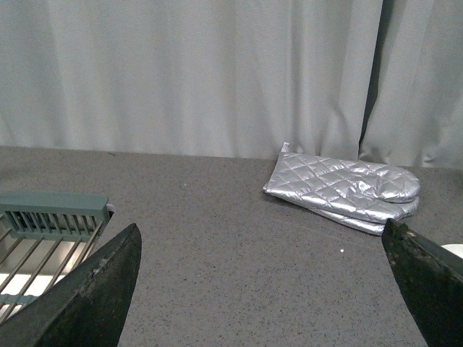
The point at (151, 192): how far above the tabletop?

approximately 0.0 inches

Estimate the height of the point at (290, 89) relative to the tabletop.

approximately 6.4 inches

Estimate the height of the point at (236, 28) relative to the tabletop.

approximately 10.6 inches

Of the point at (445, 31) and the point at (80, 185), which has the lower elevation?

the point at (80, 185)

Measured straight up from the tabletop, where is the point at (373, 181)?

approximately 1.5 inches

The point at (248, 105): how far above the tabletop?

approximately 5.0 inches

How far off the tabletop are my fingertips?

approximately 10.1 inches

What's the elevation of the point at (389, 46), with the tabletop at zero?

approximately 10.0 inches

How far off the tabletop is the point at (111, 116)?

approximately 3.4 inches

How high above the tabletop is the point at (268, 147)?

approximately 1.4 inches

